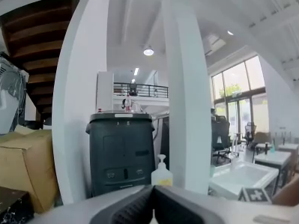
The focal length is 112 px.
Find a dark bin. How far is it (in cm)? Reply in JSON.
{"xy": [121, 152], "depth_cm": 85.9}
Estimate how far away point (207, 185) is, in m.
0.727
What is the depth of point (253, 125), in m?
4.033
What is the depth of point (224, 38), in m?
3.984
